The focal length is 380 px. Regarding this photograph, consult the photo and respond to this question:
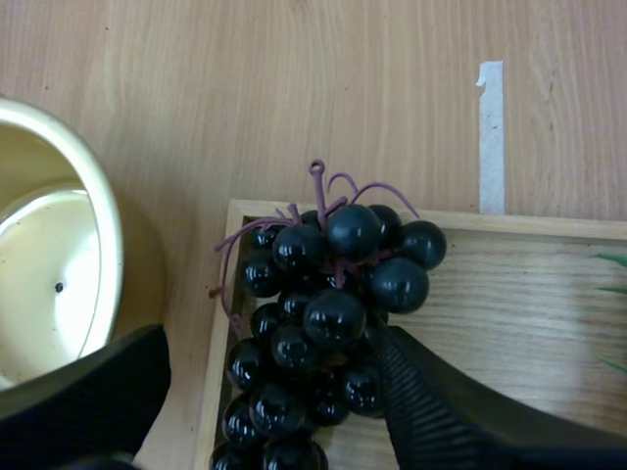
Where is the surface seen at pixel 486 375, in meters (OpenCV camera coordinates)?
(0.077, 0.062, 0.171)

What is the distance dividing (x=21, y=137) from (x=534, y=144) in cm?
25.1

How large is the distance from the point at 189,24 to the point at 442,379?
0.838ft

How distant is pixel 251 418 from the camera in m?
0.139

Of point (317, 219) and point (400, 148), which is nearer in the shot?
point (317, 219)

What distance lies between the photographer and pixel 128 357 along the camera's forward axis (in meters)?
0.094

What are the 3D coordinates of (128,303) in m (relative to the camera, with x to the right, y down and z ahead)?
(-0.082, 0.028, 0.166)

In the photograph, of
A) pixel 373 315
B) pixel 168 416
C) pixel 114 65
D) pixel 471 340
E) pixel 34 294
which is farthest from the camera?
pixel 114 65

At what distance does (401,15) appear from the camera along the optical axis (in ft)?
0.718

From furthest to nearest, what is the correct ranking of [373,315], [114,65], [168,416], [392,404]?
1. [114,65]
2. [168,416]
3. [373,315]
4. [392,404]

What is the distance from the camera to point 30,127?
15.9 cm

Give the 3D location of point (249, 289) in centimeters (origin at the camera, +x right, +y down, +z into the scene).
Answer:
(-2.8, 2.1, 16.0)

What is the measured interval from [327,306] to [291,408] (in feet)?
0.132

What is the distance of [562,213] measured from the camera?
0.186 m

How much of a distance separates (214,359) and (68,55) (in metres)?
0.228

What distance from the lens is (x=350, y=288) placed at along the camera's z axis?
0.145m

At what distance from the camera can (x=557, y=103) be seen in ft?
0.643

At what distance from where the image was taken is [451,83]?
207 mm

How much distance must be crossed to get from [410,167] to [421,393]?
0.143m

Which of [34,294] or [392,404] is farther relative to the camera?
[34,294]

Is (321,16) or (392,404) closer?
(392,404)

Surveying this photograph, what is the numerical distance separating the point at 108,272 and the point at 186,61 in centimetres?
15.7

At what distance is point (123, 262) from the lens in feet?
0.470
